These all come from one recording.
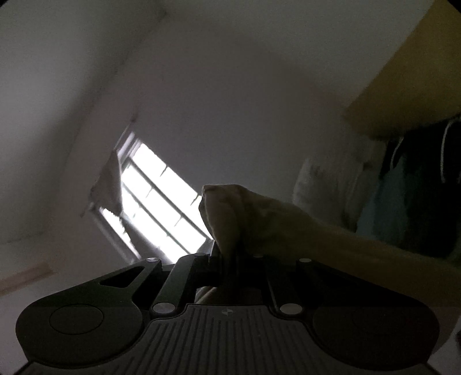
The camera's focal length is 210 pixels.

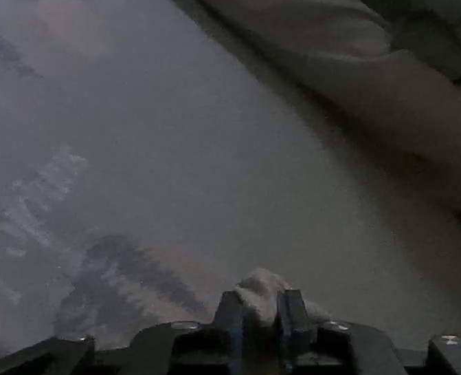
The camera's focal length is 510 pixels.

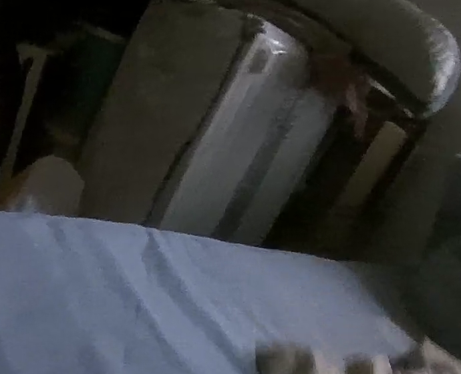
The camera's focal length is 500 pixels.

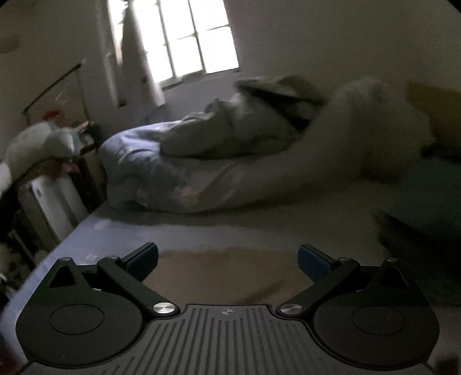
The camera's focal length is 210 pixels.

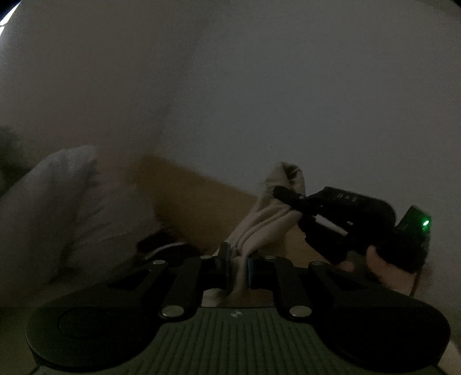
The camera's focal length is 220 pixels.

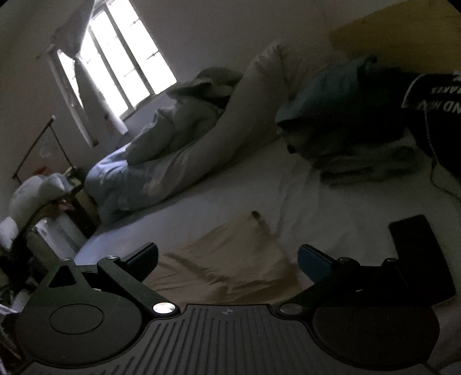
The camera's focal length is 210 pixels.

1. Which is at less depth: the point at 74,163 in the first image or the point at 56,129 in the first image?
The point at 56,129 in the first image.
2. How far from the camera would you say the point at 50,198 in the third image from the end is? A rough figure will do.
3 feet.
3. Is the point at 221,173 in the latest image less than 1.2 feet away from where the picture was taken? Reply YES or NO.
NO.
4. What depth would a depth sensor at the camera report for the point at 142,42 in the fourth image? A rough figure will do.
3 feet.
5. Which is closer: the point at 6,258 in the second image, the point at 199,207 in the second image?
The point at 6,258 in the second image.
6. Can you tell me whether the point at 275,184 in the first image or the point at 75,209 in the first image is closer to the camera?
The point at 275,184 in the first image.
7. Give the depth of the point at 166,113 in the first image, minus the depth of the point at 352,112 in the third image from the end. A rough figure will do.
3 feet.
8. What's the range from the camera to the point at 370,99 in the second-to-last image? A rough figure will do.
2 feet.
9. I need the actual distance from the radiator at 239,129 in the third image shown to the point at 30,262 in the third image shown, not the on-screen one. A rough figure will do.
2 feet.
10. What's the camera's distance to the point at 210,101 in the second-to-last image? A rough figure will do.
4 feet.
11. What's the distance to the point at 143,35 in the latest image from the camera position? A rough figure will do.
4 feet.
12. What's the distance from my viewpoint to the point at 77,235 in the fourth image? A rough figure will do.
3 feet.
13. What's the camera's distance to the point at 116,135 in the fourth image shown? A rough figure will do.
3 feet.
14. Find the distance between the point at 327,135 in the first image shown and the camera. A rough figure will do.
4 feet.
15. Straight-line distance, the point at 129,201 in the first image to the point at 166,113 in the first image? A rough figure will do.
3 feet.
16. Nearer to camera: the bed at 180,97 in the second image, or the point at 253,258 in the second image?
The point at 253,258 in the second image.
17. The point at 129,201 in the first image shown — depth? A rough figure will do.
6 feet.
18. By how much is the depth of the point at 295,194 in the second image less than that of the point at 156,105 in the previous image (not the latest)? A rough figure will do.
2 feet.
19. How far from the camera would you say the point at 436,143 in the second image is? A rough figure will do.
3 feet.
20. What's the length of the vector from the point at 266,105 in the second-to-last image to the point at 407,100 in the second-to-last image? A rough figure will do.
2 feet.
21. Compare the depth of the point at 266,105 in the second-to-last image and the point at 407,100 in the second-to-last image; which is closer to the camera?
The point at 407,100 in the second-to-last image.
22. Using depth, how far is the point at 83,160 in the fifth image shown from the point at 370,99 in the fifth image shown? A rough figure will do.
3 feet.
